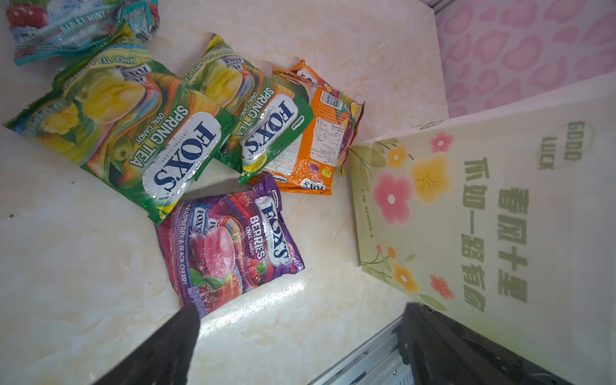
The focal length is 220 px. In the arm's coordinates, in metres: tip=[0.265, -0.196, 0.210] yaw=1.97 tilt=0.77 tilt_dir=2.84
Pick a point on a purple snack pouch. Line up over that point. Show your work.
Purple snack pouch: at (227, 245)
Where the gripper would land: (213, 255)
Gap right in the picture ≈ 0.015 m
Gap up in the picture ≈ 0.009 m
Picture right, in the arm's axes = (cos(yaw), sin(yaw)) = (cos(1.97), sin(1.97)) = (-0.389, 0.921)
Picture up, in the arm's axes = (-sin(yaw), cos(yaw)) = (-0.921, -0.389)
Move = gap right · picture right + gap up · picture up = 0.015 · (-0.389, 0.921) + 0.009 · (-0.921, -0.389) = (-0.014, 0.010) m
Goal = tip + move = (0.265, -0.196) + (-0.014, 0.010) = (0.251, -0.186) m
Length of the move = √((-0.014)² + 0.010²) = 0.017 m
Lined up before moving (within 0.02 m)? 0.017 < 0.02, so yes
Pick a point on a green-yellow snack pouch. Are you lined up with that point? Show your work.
Green-yellow snack pouch: at (127, 121)
Where the gripper would land: (213, 255)
Gap right in the picture ≈ -0.082 m
Gap up in the picture ≈ 0.125 m
Picture right, in the arm's axes = (cos(yaw), sin(yaw)) = (cos(1.97), sin(1.97)) = (-0.389, 0.921)
Picture up, in the arm's axes = (-sin(yaw), cos(yaw)) = (-0.921, -0.389)
Move = gap right · picture right + gap up · picture up = -0.082 · (-0.389, 0.921) + 0.125 · (-0.921, -0.389) = (-0.083, -0.124) m
Goal = tip + move = (0.265, -0.196) + (-0.083, -0.124) = (0.182, -0.320) m
Length of the move = √((-0.083)² + (-0.124)²) = 0.149 m
Lined up (within 0.02 m)? 0.149 ≥ 0.02, so no
